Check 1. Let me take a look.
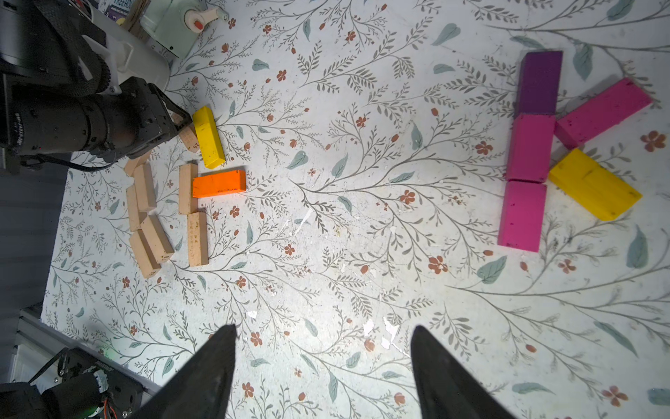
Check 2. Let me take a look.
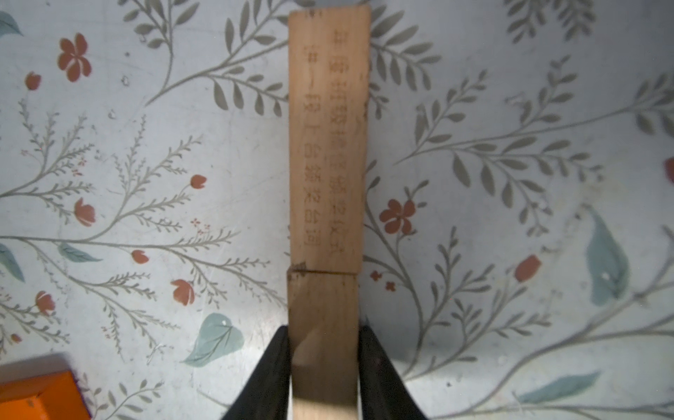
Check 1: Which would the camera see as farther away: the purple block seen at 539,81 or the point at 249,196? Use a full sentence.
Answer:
For the purple block seen at 539,81 versus the point at 249,196, the deeper object is the point at 249,196.
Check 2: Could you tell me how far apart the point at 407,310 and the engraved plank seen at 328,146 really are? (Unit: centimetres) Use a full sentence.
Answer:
The real-world distance between the point at 407,310 and the engraved plank seen at 328,146 is approximately 6.6 centimeters.
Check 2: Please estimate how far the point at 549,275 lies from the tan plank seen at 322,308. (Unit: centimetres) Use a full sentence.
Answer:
Measured in 3D, the distance from the point at 549,275 to the tan plank seen at 322,308 is 8.0 centimeters.
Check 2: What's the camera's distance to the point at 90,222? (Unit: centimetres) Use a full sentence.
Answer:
The distance between the lens and the point at 90,222 is 10.7 centimeters.
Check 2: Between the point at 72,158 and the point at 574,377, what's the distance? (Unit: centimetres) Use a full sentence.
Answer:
Between the point at 72,158 and the point at 574,377, the distance is 21.7 centimeters.
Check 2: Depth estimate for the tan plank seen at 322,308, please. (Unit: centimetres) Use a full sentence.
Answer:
The tan plank seen at 322,308 appears at a camera distance of 8.0 centimeters.
